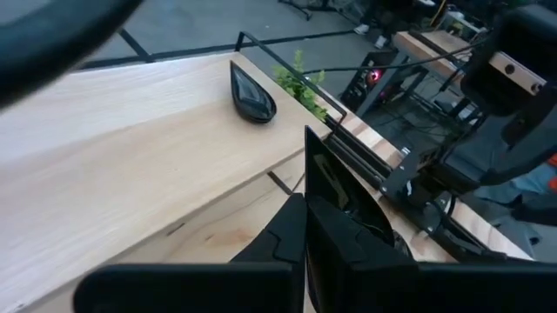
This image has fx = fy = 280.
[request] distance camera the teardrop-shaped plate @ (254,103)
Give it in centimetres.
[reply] about 33.2 cm
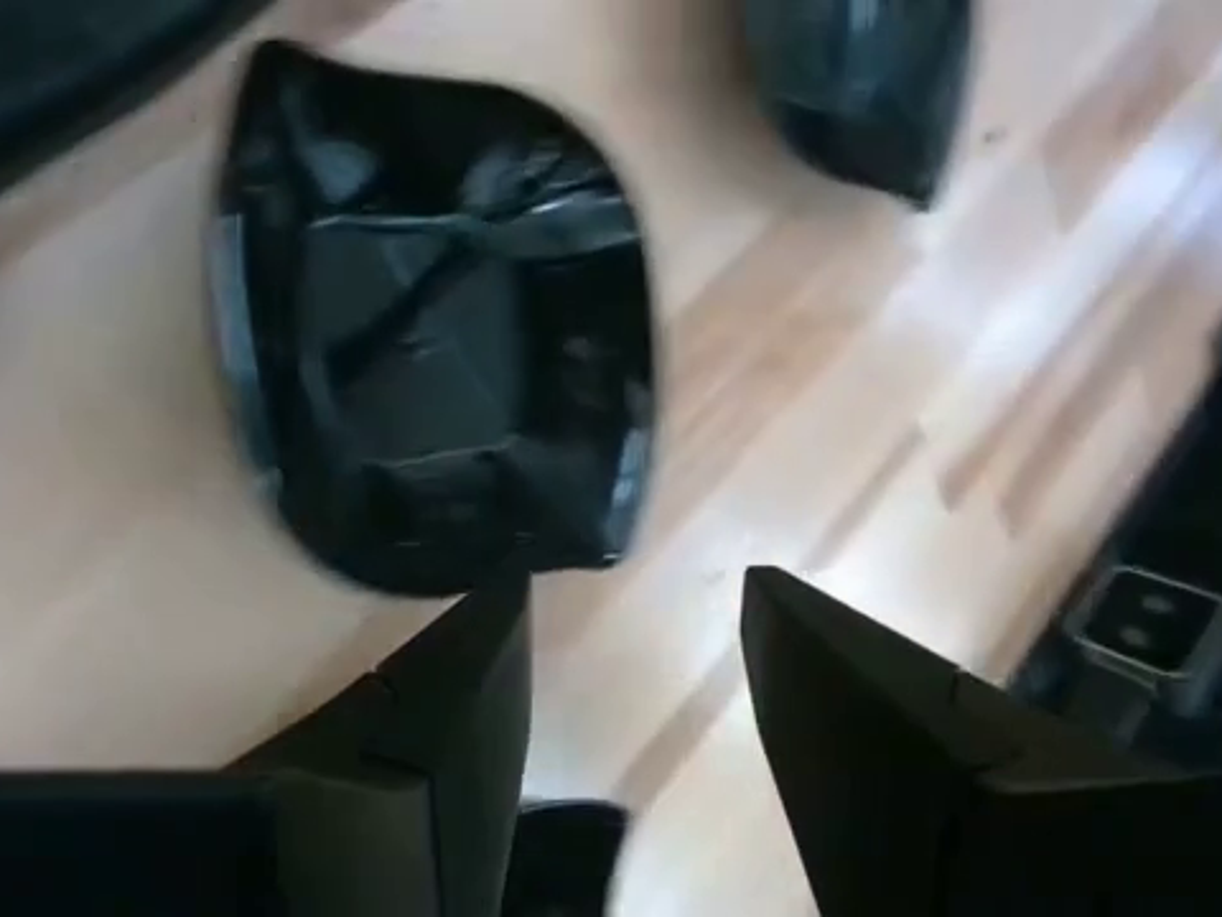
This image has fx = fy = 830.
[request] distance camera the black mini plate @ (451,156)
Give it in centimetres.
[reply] about 14.4 cm
